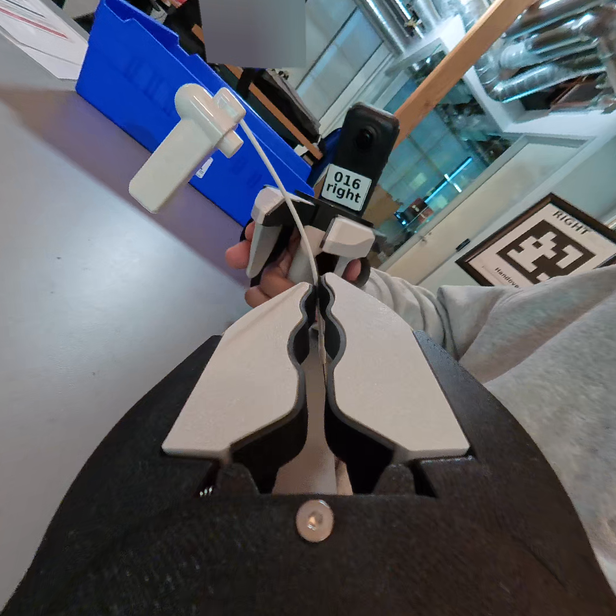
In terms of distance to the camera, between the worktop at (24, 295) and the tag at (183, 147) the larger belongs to the worktop.
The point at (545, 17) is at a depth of 2121mm.
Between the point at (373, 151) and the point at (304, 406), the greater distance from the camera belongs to the point at (373, 151).
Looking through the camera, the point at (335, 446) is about 77mm away.
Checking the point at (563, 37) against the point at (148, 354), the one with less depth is the point at (148, 354).
